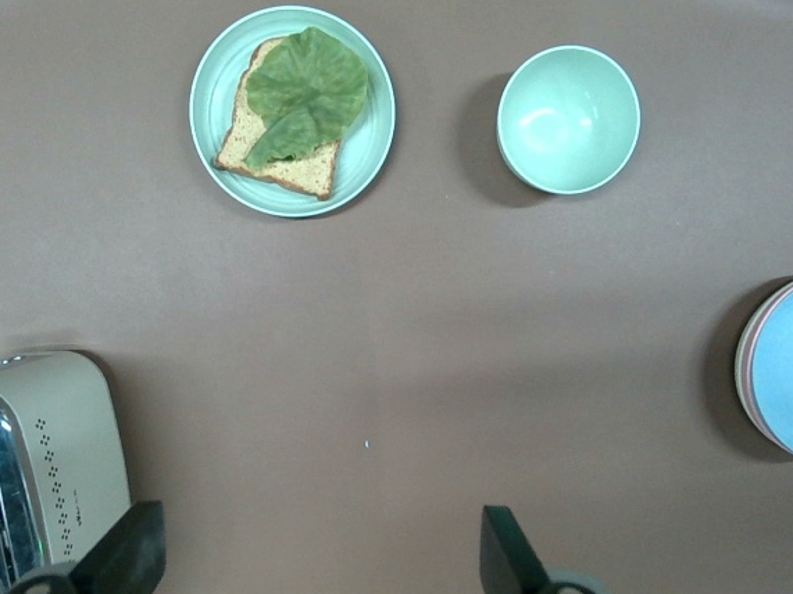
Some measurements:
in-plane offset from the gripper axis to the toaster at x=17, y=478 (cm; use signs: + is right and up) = (-24.1, -6.6)
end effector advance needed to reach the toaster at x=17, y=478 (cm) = 22.5
